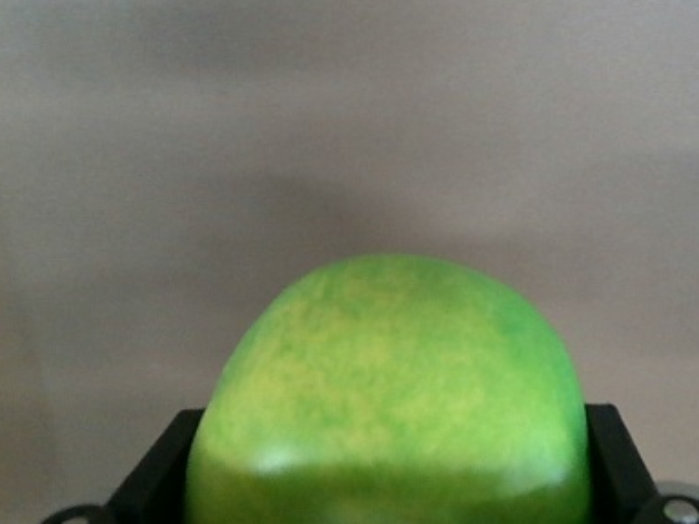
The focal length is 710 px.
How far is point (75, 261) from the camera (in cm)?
27.1
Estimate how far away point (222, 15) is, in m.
0.240
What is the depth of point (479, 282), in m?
0.140
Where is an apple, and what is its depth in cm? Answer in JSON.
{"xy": [390, 448], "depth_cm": 10.9}
